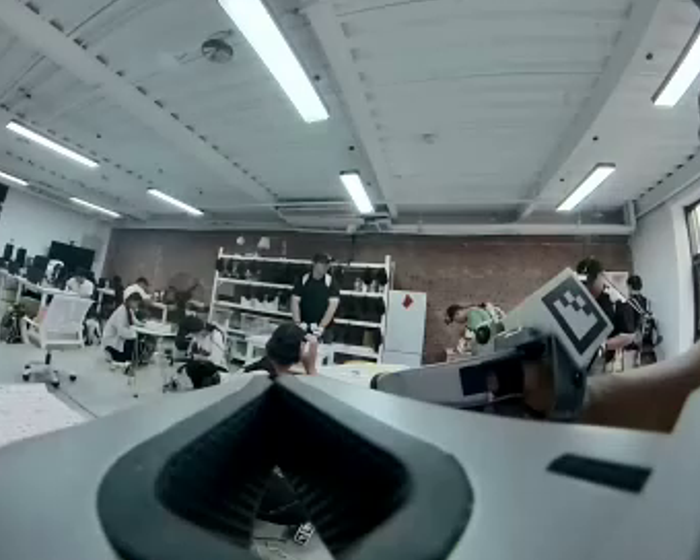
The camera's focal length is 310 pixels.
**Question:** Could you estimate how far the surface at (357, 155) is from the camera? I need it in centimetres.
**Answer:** about 326 cm

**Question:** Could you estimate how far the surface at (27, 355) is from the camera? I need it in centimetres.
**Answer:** about 232 cm

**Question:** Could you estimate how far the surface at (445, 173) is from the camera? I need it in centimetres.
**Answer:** about 361 cm

